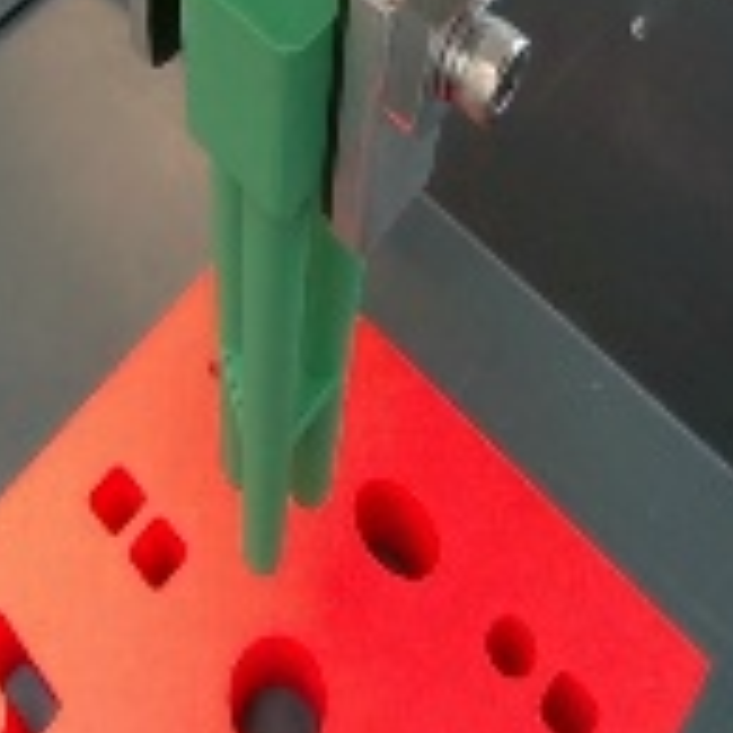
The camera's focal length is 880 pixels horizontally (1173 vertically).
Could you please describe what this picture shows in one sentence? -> A green object with three prongs pointing down is above a bright red board with round and squarish holes, with a silver metal part and bolt beside it.
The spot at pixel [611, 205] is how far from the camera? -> ~42.2 centimetres.
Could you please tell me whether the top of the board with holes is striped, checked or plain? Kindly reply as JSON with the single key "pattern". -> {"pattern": "plain"}
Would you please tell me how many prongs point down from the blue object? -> Three, but the object is green.
